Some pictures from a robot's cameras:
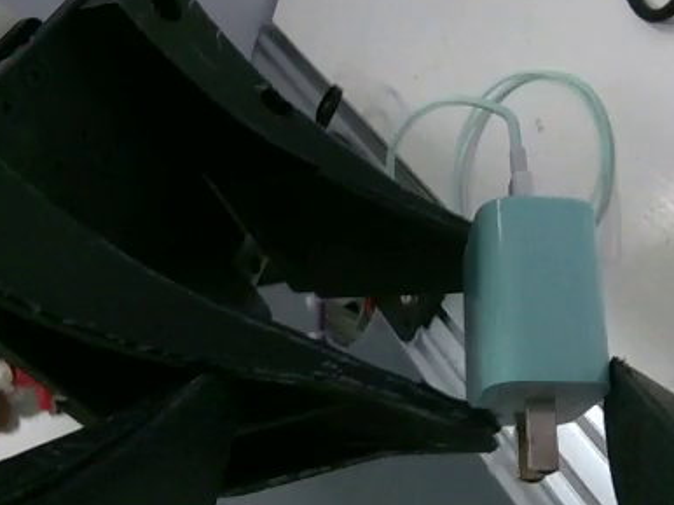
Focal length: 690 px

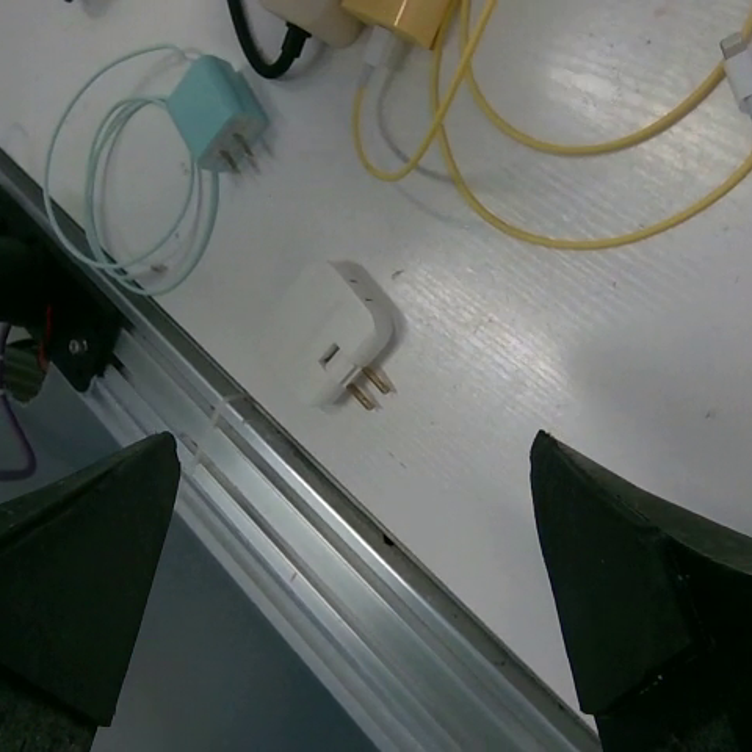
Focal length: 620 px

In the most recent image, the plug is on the left.
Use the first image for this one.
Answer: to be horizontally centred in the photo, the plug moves left.
